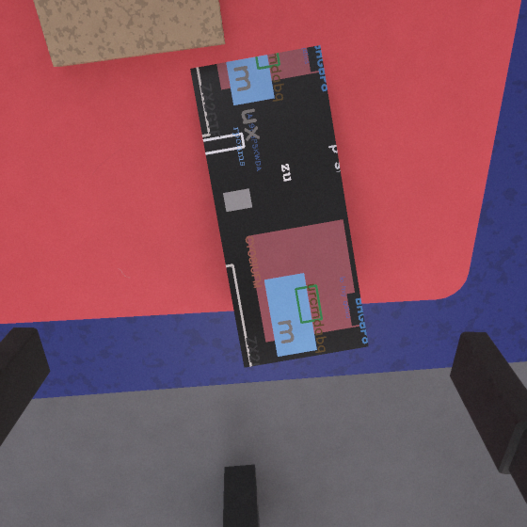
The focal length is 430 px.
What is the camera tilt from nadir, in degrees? 25
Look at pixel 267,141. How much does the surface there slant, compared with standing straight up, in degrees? 69
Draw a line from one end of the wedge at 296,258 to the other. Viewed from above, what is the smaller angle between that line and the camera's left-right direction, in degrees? 81
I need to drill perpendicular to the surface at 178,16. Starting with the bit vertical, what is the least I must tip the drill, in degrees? 0
